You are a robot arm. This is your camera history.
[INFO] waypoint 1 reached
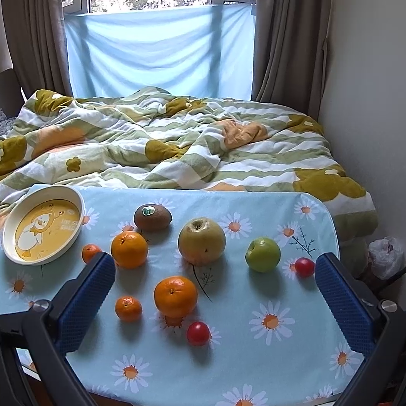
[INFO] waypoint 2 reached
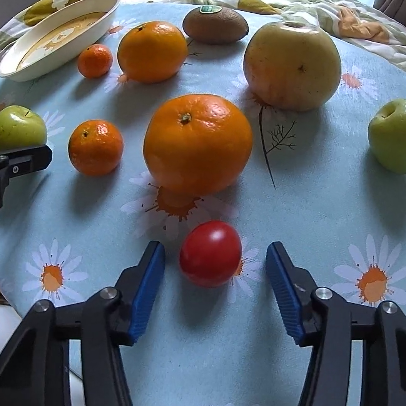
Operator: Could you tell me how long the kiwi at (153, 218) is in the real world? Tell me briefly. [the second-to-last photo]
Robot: Around 68 millimetres, longest side.
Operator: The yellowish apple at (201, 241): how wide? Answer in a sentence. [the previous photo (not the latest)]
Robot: It measures about 71 millimetres.
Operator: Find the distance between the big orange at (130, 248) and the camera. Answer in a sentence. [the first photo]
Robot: The big orange at (130, 248) sits about 322 millimetres away.
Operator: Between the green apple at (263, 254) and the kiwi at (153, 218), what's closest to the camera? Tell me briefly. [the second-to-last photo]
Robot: the green apple
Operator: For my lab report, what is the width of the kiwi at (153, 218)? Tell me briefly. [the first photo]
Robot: About 48 millimetres, judging by the image.
